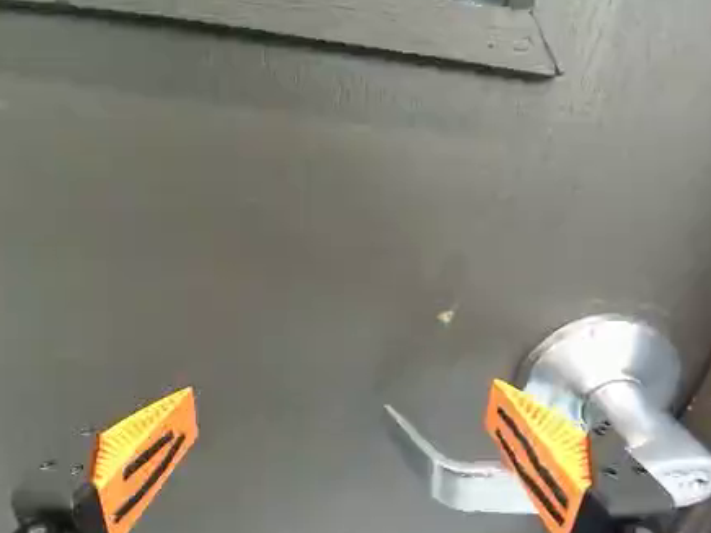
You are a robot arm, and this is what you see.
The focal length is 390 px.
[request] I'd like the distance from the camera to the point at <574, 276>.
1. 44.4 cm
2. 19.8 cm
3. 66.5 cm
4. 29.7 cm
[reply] 2. 19.8 cm
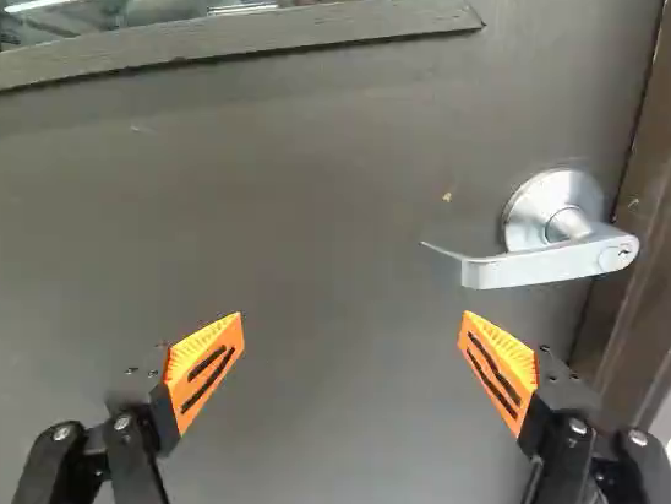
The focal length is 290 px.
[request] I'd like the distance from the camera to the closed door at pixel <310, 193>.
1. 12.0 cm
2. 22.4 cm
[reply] 2. 22.4 cm
